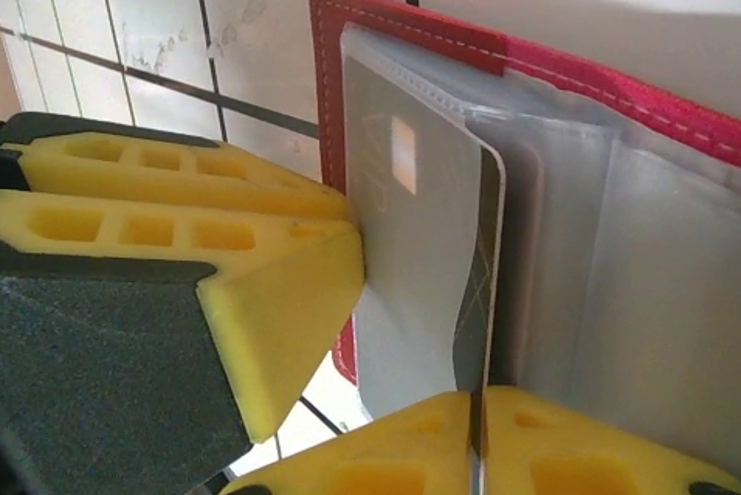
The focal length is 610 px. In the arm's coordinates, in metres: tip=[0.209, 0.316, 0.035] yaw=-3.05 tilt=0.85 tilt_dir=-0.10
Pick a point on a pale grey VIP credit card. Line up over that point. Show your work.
Pale grey VIP credit card: pixel (434, 267)
Where the gripper would land: (521, 394)
Error right in the picture ≈ -0.017 m
Error up in the picture ≈ 0.018 m
Picture right, in the arm's axes = (cos(yaw), sin(yaw)) = (cos(-3.05), sin(-3.05)) = (-0.996, -0.091)
Picture up, in the arm's axes = (-sin(yaw), cos(yaw)) = (0.091, -0.996)
Move = error right × picture right + error up × picture up = -0.017 × (-0.996, -0.091) + 0.018 × (0.091, -0.996) = (0.019, -0.016) m
New position = tip + move = (0.209, 0.316) + (0.019, -0.016) = (0.228, 0.300) m
Distance to move = √(0.019² + (-0.016)²) = 0.025 m
Lined up before the move (within 0.02 m)? 0.025 ≥ 0.02, so no
